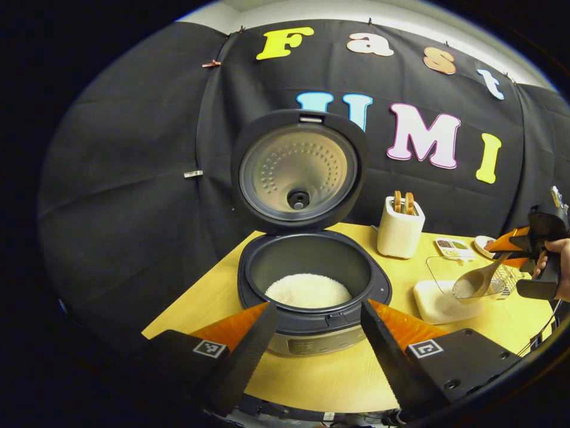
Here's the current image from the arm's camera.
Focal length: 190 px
* **the point at (276, 203) camera distance:** 35.4 cm
* **the point at (460, 129) z distance from camera:** 49.7 cm
* **range to the point at (385, 170):** 70.7 cm
* **the point at (317, 214) depth:** 36.9 cm
* **direct distance the point at (184, 314)–the point at (317, 214):** 38.4 cm
* **the point at (184, 314) observed depth:** 31.7 cm
* **more distant: the point at (437, 302) or the point at (412, 163):** the point at (412, 163)
* **measured distance the point at (437, 302) to the point at (412, 163):** 64.5 cm
